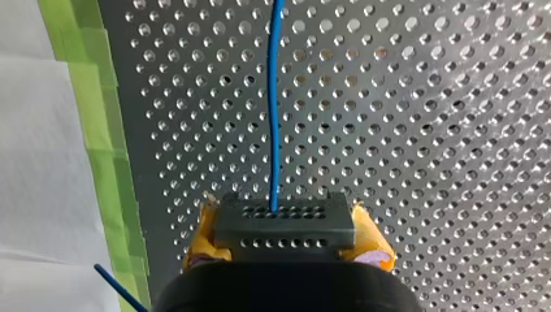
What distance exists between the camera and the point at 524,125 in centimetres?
30.0

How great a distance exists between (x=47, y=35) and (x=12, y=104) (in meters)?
0.085

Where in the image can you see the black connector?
[283,225]

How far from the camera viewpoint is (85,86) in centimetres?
33.6

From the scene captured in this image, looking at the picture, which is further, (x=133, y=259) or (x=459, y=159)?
(x=133, y=259)

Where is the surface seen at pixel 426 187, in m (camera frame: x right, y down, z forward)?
(0.128, 0.018, 0.336)

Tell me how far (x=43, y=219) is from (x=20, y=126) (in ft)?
0.363

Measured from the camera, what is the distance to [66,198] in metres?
0.405

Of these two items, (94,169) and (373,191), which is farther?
(94,169)

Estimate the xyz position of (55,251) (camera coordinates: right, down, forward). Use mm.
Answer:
(-253, 96, 448)

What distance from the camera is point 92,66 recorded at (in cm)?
32.7

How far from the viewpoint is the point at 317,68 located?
0.301 meters

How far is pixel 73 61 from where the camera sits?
0.327 m

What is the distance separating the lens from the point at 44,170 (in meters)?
0.393

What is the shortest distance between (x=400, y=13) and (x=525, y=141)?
14.1cm

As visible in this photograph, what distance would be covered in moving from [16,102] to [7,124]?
3.1 cm

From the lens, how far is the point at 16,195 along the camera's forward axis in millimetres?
421

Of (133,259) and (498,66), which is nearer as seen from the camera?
(498,66)
